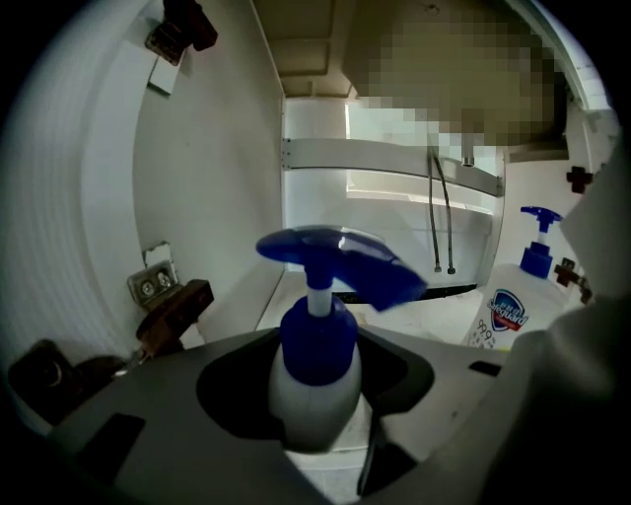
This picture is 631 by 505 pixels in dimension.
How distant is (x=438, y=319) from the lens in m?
0.22

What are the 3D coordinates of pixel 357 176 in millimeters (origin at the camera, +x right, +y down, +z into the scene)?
(126, -236, 416)

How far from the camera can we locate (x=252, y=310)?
211mm

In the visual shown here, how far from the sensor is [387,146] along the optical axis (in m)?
0.35

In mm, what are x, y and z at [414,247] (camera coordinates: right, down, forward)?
(354, -23, 479)

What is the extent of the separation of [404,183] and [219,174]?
0.50 metres

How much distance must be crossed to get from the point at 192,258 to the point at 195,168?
0.07m

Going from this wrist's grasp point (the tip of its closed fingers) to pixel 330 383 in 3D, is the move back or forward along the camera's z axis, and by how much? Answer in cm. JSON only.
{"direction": "back", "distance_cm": 4.6}

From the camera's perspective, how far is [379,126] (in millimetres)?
355

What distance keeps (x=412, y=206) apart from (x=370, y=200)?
154 mm

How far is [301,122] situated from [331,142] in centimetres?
12.0

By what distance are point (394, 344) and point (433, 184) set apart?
550mm

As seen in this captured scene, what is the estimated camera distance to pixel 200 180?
97 millimetres

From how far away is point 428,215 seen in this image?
1.457 feet

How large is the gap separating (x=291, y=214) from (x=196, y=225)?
1.228 feet

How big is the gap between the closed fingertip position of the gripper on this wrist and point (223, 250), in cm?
12.1

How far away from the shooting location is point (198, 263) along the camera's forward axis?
0.336 feet

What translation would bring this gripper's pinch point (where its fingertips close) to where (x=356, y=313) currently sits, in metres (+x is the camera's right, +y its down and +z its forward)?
(0.064, 0.054, 0.142)

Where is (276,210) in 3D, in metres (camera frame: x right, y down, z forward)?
(-0.095, -0.103, 0.346)

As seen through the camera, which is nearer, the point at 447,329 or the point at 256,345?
the point at 256,345

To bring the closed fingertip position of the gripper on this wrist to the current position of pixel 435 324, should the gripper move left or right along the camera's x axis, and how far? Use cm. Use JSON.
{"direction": "right", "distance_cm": 20.2}

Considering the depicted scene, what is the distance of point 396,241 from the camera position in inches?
18.78

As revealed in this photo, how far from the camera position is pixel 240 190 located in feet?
0.55

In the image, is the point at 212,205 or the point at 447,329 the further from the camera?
the point at 447,329

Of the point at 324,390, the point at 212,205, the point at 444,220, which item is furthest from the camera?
the point at 444,220

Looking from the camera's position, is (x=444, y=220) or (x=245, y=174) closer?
(x=245, y=174)

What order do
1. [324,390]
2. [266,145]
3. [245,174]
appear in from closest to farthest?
[324,390], [245,174], [266,145]
